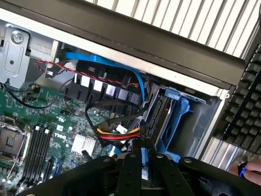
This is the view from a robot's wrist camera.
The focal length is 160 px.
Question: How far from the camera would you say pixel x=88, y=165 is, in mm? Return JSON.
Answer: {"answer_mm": 94}

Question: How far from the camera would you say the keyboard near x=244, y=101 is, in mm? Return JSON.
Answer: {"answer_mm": 314}

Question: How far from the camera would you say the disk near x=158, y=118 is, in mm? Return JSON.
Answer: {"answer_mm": 200}

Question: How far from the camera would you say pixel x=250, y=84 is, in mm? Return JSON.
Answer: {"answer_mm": 311}

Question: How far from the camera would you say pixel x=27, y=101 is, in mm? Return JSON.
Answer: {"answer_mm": 334}

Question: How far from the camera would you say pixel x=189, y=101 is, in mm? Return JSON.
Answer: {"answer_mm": 232}

